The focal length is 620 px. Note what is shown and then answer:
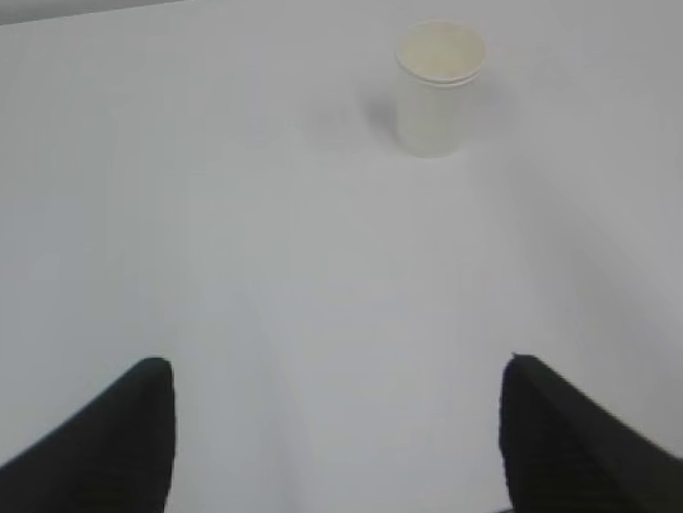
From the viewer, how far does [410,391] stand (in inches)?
15.11

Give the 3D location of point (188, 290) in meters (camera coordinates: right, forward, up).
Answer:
(-0.104, 0.425, -0.023)

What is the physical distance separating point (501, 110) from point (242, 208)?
0.244 meters

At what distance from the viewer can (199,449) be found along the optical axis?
360 mm

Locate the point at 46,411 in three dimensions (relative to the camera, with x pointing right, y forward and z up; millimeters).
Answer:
(-174, 372, -92)

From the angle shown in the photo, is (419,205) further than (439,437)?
Yes

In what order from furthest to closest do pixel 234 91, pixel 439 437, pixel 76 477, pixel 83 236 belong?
1. pixel 234 91
2. pixel 83 236
3. pixel 439 437
4. pixel 76 477

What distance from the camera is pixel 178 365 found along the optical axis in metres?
0.391

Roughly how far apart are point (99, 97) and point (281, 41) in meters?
0.179

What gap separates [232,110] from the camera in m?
0.541

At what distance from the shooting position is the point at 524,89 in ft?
1.842

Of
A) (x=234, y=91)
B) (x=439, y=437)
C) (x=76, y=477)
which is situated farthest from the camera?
(x=234, y=91)

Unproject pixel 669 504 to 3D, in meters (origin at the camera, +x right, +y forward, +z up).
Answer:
(0.038, 0.075, -0.029)

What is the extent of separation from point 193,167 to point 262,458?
24.4 cm

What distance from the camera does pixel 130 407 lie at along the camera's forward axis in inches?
3.79

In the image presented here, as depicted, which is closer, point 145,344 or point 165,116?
point 145,344

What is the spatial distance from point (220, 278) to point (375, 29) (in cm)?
32.3

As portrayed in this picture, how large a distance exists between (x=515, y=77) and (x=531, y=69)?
0.063 feet

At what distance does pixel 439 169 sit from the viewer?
501mm

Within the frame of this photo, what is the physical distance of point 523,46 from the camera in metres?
0.601

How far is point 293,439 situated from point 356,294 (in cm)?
10.8

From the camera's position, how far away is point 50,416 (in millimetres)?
370
